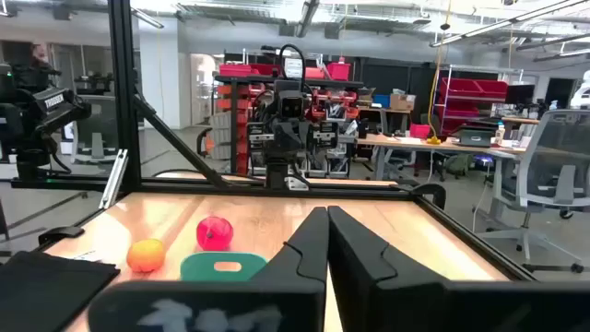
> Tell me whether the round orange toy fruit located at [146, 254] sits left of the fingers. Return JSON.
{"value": true}
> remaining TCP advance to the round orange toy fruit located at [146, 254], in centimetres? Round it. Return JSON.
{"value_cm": 25}
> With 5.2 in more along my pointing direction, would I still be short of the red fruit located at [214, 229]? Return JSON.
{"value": true}
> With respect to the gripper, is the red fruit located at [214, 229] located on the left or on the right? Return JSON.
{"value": "left"}
